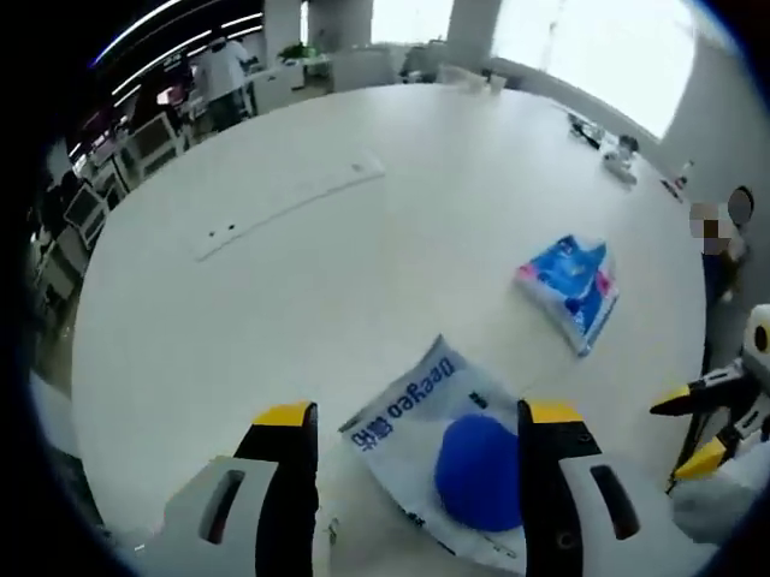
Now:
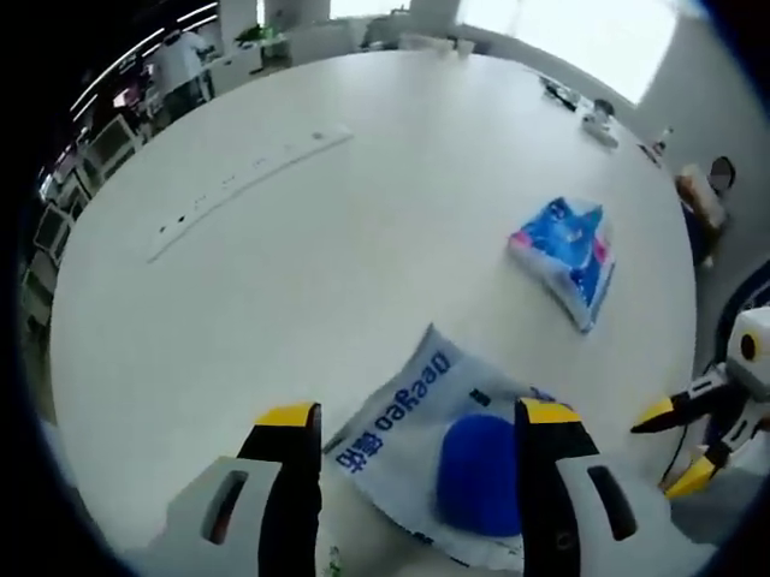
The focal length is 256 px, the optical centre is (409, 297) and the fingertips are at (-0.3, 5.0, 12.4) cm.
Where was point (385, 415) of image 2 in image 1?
[396, 404]
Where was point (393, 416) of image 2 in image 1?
[403, 406]
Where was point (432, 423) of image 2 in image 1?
[435, 418]
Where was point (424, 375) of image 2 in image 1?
[432, 374]
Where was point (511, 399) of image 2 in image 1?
[507, 406]
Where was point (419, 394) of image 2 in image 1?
[426, 390]
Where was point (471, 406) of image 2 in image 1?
[470, 407]
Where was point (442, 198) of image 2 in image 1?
[462, 233]
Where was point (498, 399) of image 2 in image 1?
[495, 405]
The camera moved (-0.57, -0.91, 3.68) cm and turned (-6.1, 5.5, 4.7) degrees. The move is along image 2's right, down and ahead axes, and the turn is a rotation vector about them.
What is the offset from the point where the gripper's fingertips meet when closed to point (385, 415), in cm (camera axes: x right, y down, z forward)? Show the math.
Match in image 1: (396, 404)
Lens distortion: small
Without the rotation = (396, 404) rotated by (6.1, -5.5, -4.7) degrees = (380, 376)
Shift in y = 376 - 415 = -39 px
Pixels from centre = 376 - 297 = 79 px
Depth = (focal length * move down - pixels from centre * move ahead) / shift = (256 * (-0.91) - 79 * 3.68) / (-39) = (-232.96 - 290.72) / (-39) = -523.68 / (-39) = 13.4 cm
Right of the camera ~ -1.4 cm
Down from the camera ~ 6.7 cm
From the fingertips = (right, down, depth) - fingertips = (-1.4, 6.7, 13.4) - (-0.3, 5.0, 12.4) = (-1.1, 1.7, 1.0) cm
Would the fingertips close on that exact spot? maybe
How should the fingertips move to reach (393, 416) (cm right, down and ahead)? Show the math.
Match in image 1: (403, 406)
Lens distortion: small
Without the rotation = (403, 406) rotated by (6.1, -5.5, -4.7) degrees = (387, 377)
Shift in y = 377 - 416 = -39 px
Pixels from centre = 377 - 297 = 80 px
Depth = (focal length * move down - pixels from centre * move ahead) / shift = (256 * (-0.91) - 80 * 3.68) / (-39) = (-232.96 - 294.4) / (-39) = -527.36 / (-39) = 13.5 cm
Right of the camera ~ -0.9 cm
Down from the camera ~ 6.9 cm
From the fingertips = (right, down, depth) - fingertips = (-0.9, 6.9, 13.5) - (-0.3, 5.0, 12.4) = (-0.6, 1.9, 1.1) cm
Would the fingertips close on that exact spot? no
